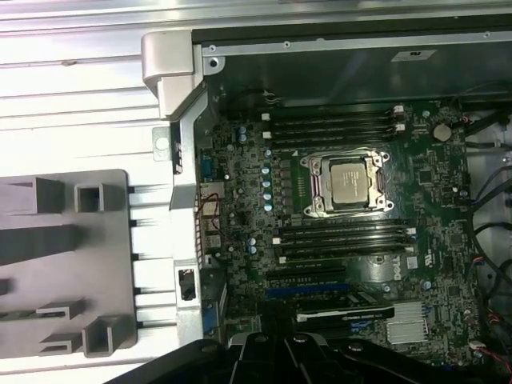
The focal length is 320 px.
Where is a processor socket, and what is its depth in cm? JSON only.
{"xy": [347, 179], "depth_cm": 35.3}
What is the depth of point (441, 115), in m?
0.36
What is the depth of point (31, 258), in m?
0.29
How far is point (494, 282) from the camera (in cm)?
35.9
